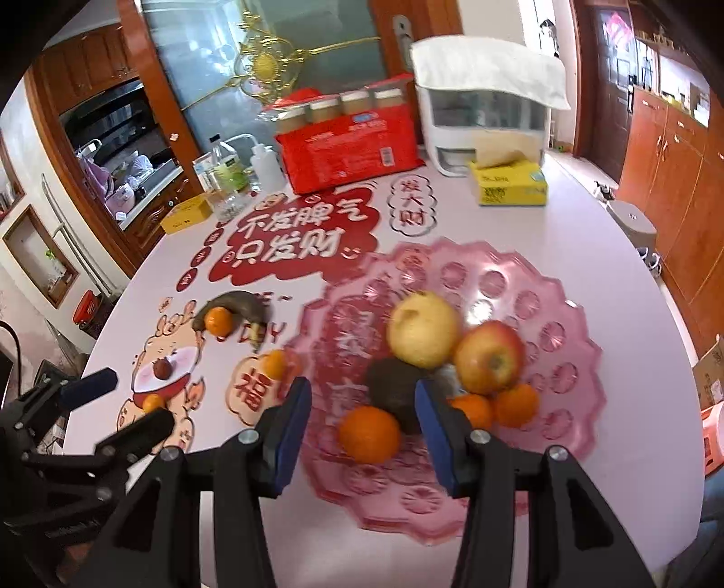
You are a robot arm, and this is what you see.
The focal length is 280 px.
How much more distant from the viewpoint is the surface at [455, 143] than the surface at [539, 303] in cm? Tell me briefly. The surface at [455, 143] sits 19.1 cm further back.
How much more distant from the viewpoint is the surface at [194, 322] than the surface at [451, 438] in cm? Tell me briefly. The surface at [194, 322] sits 28.8 cm further back.
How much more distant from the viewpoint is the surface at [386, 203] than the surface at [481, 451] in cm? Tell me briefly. The surface at [386, 203] sits 41.0 cm further back.
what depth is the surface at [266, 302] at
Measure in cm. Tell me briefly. The depth is 38.2 cm.
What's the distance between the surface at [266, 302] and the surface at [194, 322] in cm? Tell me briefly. About 12.2 cm apart.
